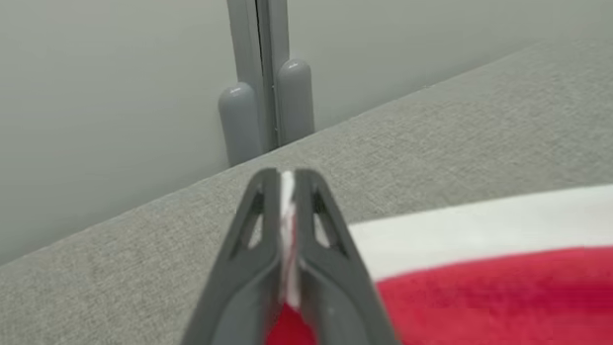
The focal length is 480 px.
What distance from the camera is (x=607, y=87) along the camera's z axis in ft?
0.79

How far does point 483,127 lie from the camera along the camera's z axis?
219 millimetres

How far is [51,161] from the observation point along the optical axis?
0.40m

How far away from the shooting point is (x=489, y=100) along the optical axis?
0.24m

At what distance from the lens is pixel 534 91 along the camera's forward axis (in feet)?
0.80

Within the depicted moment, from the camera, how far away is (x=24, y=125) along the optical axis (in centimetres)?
37.1

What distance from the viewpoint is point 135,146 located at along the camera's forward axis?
43.9 centimetres

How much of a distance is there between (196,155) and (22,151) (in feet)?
0.49

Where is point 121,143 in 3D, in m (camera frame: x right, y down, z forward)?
(-0.166, -0.026, 0.430)

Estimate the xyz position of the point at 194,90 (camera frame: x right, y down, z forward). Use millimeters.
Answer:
(-102, -75, 436)

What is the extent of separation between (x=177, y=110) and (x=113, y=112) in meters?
0.06

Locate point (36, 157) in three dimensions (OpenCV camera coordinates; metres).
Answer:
(-0.224, -0.012, 0.395)

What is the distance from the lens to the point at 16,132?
37.2cm

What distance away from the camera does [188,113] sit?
44.9cm
